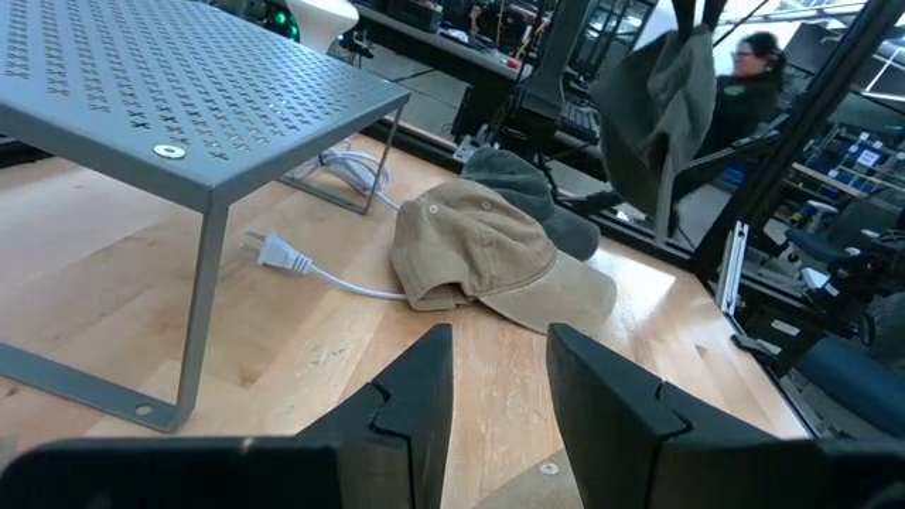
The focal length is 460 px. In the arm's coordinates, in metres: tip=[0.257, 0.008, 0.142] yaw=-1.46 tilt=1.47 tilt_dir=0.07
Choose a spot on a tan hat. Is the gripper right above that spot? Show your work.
Tan hat: pixel (473, 252)
Spot straight below the gripper: below the image
Error right in the image ≈ 0.037 m
Error up in the image ≈ 0.253 m
Image right, in the arm's axes = (cos(yaw), sin(yaw)) = (cos(-1.46), sin(-1.46)) = (0.111, -0.994)
Image up, in the arm's axes = (-sin(yaw), cos(yaw)) = (0.994, 0.111)
Move = error right × image right + error up × image up = 0.037 × (0.111, -0.994) + 0.253 × (0.994, 0.111) = (0.256, -0.009) m
Target = tip + move = (0.257, 0.008) + (0.256, -0.009) = (0.513, -0.001) m
Length of the move = √(0.256² + (-0.009)²) = 0.256 m
Lined up (within 0.02 m)? 0.256 ≥ 0.02, so no
